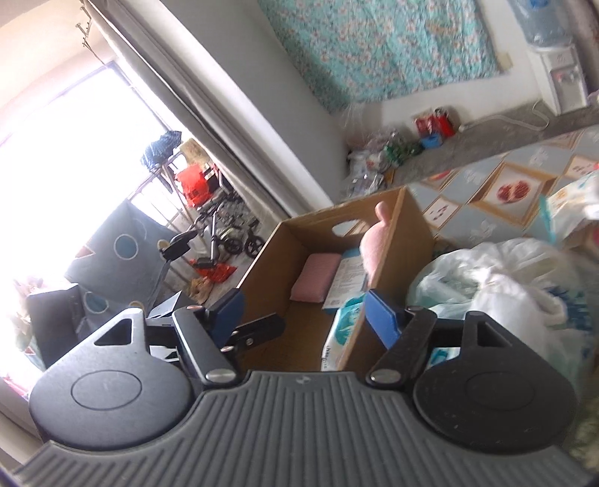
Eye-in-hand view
Point x=146, y=203 — depth? Report lengths in meters. Roughly is fine. Answer in JSON.
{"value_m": 2.5}
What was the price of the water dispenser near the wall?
The price of the water dispenser cannot be determined from the photo.
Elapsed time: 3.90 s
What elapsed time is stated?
3.90 seconds
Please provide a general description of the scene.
A gripper with dark pads is positioned over an open cardboard box that holds a pink block-like item and some packets. Translucent plastic bags lie to the right on a patterned surface, while a bright opening on the left shows various items outside. A floral cloth and a water dispenser can be seen in the background.
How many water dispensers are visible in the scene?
There is one water dispenser visible.
Estimate depth: point x=376, y=243. Report lengths in meters. Roughly is fine. Answer in JSON.
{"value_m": 0.4}
Tell me the distance from the camera to the crumpled translucent plastic bag seen at x=487, y=277. Report lengths in meters. Roughly is fine. Answer in JSON.
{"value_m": 0.2}
